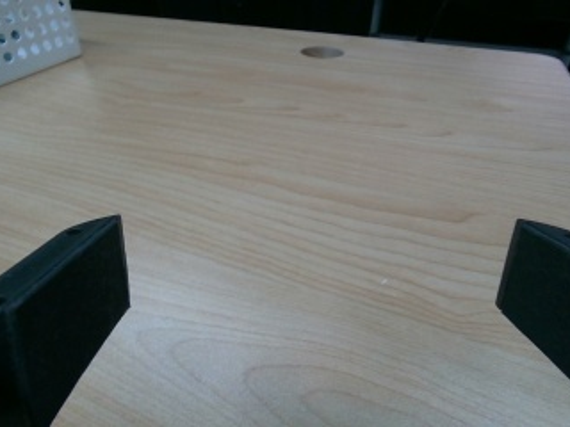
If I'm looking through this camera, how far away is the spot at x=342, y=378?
roughly 13.7 centimeters
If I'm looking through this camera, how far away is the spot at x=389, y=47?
roughly 46.8 centimeters
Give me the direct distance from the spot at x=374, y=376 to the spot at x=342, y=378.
roughly 1.1 centimeters
